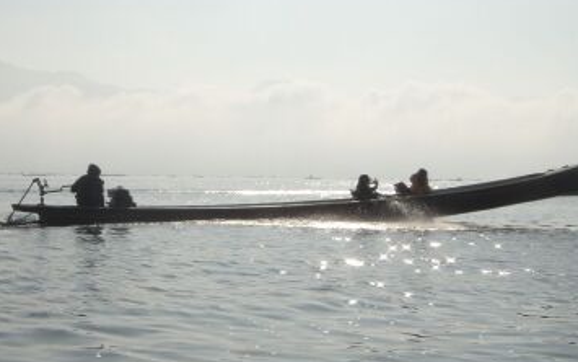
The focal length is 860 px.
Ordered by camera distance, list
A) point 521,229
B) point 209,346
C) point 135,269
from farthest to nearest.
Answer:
point 521,229 > point 135,269 > point 209,346

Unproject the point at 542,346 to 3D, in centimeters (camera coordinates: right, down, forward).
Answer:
(305, 200, 1066)

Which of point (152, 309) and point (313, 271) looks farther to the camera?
point (313, 271)

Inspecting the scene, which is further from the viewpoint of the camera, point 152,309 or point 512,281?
point 512,281

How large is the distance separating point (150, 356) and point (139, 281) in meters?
7.41

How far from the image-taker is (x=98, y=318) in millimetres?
11948

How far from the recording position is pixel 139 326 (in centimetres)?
1136

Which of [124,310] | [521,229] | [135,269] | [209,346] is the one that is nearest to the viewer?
[209,346]

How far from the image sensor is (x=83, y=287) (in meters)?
15.4

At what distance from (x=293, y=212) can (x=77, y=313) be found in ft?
73.5

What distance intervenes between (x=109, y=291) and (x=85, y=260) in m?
5.61

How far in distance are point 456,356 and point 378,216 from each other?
2464cm

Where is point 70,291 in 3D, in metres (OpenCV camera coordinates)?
(-3.85, 1.94, 14.91)

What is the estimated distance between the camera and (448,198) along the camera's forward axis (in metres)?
33.9

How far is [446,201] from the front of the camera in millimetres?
34116

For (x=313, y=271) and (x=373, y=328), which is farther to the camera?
(x=313, y=271)

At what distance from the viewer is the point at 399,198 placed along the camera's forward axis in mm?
34197

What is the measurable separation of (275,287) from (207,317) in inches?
148

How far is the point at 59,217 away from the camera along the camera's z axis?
103 ft

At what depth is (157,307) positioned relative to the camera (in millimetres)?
13253

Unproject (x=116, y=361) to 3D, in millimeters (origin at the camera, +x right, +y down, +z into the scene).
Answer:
(-1837, 1920, 9000)

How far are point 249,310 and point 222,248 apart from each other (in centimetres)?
1203

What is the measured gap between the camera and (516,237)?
32543 millimetres
